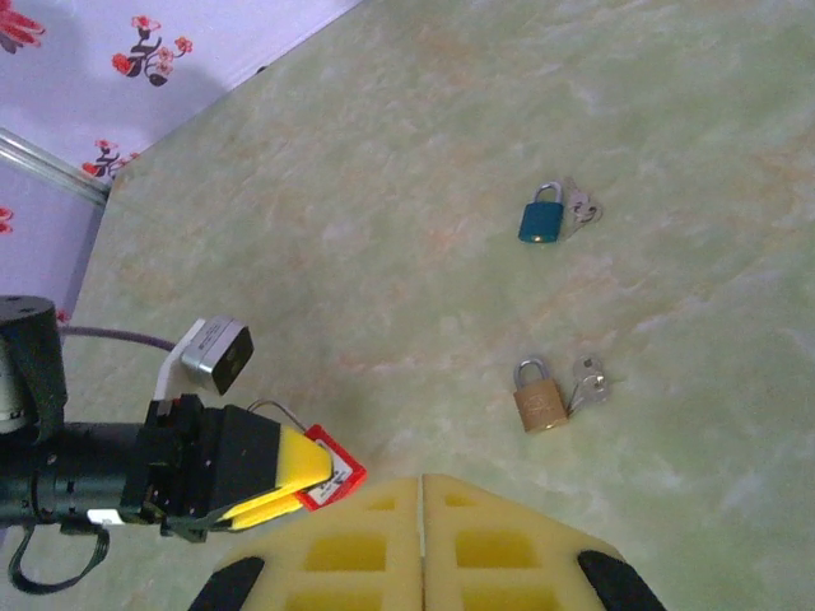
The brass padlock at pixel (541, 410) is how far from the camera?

10.7 inches

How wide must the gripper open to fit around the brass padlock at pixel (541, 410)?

1.0 inches

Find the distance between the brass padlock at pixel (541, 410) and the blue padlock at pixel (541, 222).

4.7 inches

